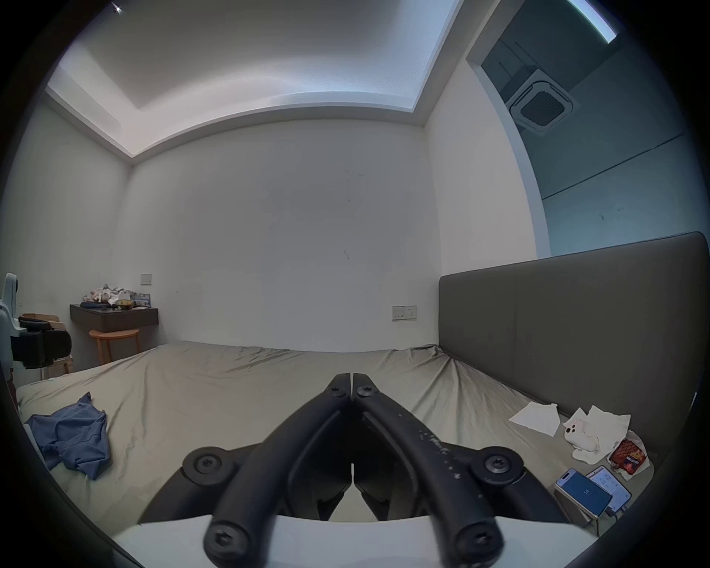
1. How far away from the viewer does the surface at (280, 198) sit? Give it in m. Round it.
1.37m
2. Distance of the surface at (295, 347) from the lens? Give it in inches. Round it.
52in
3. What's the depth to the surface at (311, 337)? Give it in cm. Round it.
134cm
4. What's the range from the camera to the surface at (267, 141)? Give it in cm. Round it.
138cm
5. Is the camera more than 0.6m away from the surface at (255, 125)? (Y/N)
Y
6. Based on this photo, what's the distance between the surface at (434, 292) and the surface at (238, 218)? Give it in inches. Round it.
60in
